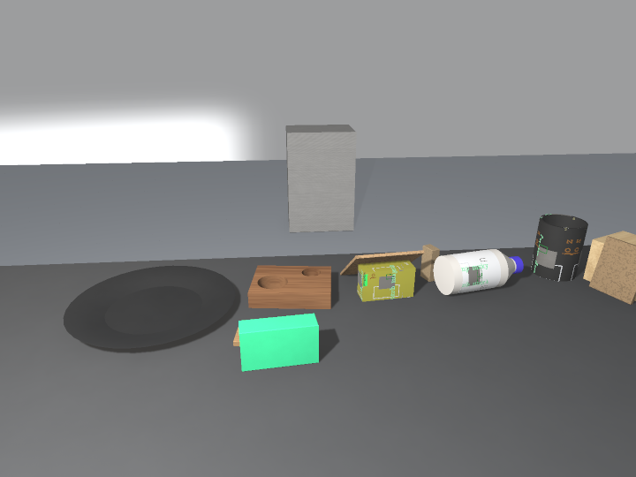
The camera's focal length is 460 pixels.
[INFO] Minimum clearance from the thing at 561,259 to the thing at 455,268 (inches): 2.2
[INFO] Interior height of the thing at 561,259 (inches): 3.7
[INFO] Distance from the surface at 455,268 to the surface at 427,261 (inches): 3.1
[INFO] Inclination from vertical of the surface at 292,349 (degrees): 0
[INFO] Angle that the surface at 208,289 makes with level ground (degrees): 16
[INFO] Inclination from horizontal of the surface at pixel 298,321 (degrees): 0
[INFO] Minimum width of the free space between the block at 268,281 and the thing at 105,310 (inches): 0.8
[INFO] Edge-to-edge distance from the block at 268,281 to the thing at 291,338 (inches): 4.2
